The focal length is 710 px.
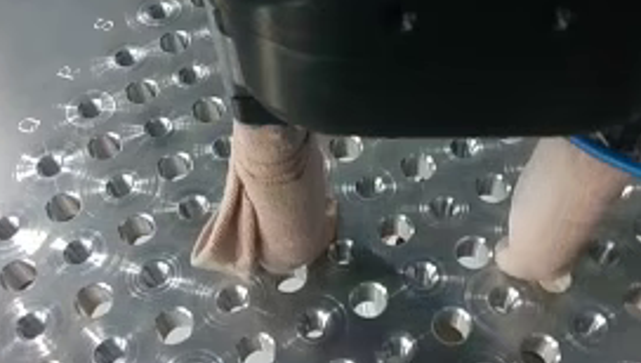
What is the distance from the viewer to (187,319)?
0.17 meters

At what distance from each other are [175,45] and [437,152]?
0.280ft

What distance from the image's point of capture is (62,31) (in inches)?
8.73

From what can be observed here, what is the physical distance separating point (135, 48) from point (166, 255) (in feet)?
0.23

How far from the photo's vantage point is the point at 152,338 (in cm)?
16.5

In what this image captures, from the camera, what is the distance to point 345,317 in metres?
0.17

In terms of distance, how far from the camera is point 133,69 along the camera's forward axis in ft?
0.70

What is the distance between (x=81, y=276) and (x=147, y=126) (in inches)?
1.82

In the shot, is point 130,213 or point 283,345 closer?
point 283,345

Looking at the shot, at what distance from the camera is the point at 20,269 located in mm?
177

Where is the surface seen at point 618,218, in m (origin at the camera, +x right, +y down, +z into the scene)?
(0.075, 0.009, 0.175)

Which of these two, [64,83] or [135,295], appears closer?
[135,295]

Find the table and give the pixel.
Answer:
(50, 288)

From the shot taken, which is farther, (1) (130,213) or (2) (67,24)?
(2) (67,24)

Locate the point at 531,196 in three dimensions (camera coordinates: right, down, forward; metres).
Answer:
(0.042, 0.003, 0.139)

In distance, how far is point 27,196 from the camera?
0.19 meters

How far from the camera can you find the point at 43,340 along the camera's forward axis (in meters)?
0.17
